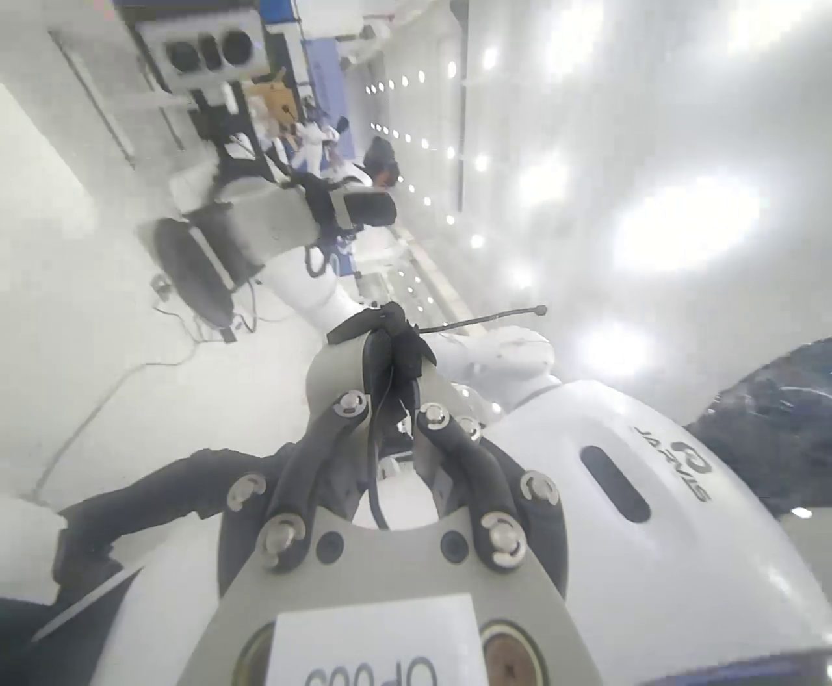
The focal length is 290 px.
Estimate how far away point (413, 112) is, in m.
6.268
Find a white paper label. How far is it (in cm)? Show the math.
Pixel: (426, 642)
Opposite edges: (273, 639), (479, 639)
Size in pixels = 479 - 273 = 206 px
Real size ≈ 3.3 cm
Depth = focal length · real size / size in pixels = 290 · 3.3 / 206 = 4.6 cm
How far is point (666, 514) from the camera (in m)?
0.238
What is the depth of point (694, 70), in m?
2.698
